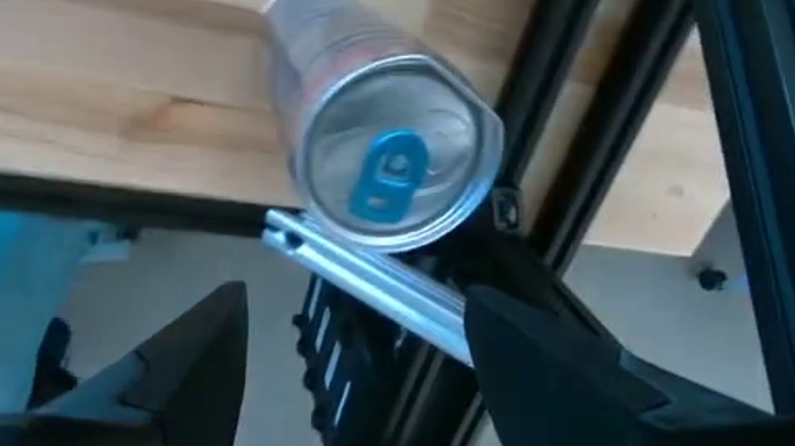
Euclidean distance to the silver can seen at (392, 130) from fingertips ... 0.047 metres
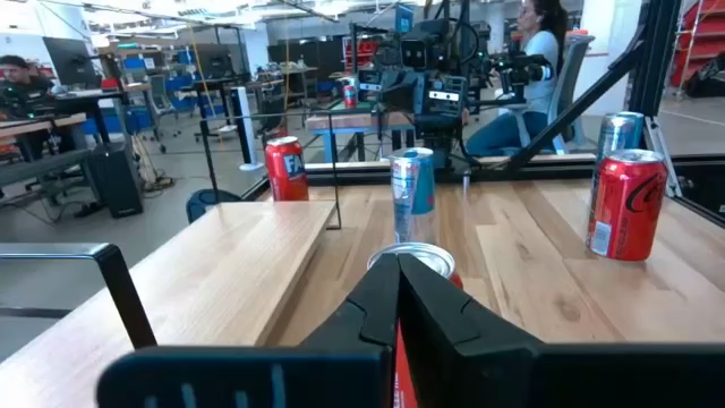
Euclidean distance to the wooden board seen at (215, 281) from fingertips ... 0.313 metres
